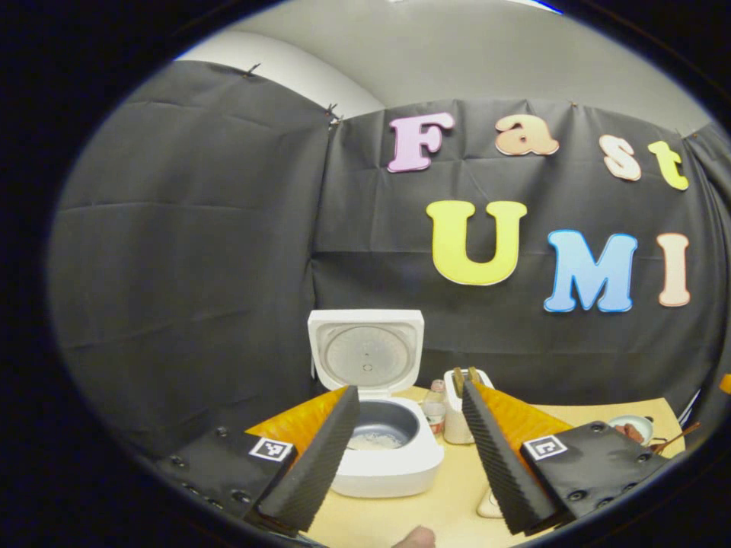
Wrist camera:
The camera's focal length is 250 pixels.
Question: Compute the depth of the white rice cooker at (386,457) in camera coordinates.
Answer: 326 millimetres.

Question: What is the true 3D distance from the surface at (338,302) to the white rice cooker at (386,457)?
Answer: 812 millimetres.

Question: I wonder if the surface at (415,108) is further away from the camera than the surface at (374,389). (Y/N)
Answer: Y.

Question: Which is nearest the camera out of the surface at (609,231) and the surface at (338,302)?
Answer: The surface at (609,231).

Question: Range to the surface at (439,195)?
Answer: 897 millimetres.

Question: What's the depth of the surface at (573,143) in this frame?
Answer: 564 millimetres.

